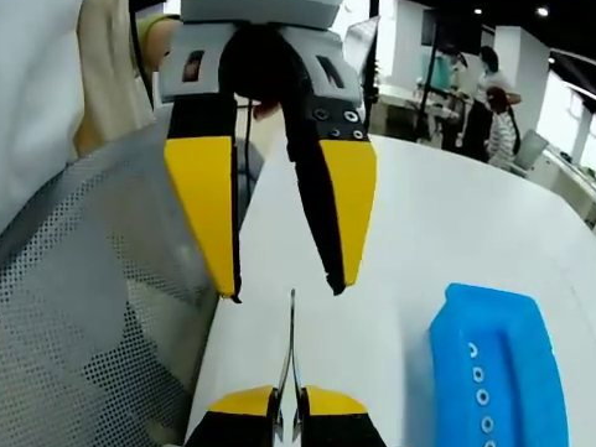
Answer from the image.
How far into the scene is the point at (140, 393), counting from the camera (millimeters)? 147 millimeters
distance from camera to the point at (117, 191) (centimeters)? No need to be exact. 17 centimeters
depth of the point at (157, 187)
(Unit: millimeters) 213 millimeters
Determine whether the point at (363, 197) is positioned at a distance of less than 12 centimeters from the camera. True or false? True
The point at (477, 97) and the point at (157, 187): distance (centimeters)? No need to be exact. 255 centimeters
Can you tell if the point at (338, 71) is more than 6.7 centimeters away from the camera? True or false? True
